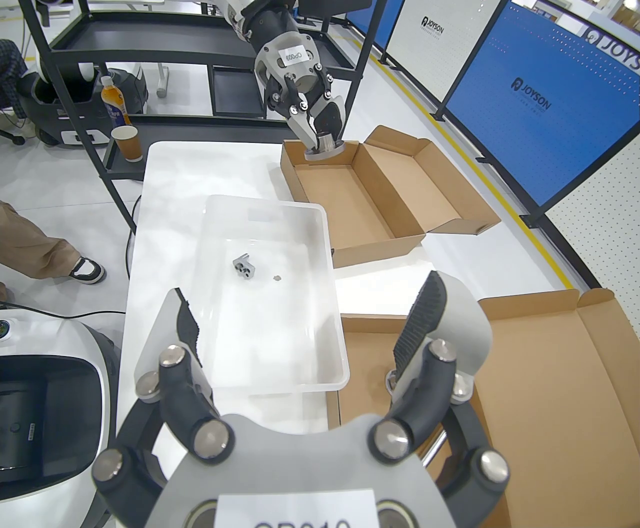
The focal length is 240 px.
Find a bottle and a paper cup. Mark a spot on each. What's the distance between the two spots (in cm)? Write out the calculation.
Bottle: at (112, 101), depth ≈ 73.9 cm
Paper cup: at (125, 143), depth ≈ 75.0 cm
Offset in the image plane ≈ 15.1 cm
Depth offset = 75.0 − 73.9 = 1.1 cm
Total distance = √(offset in the image plane² + depth offset²) = √(15.1² + 1.1²) = 15.1 cm
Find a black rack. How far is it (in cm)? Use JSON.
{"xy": [149, 51], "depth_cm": 55.7}
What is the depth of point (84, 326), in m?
0.58
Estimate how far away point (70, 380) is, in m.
0.53
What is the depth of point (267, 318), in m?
0.39
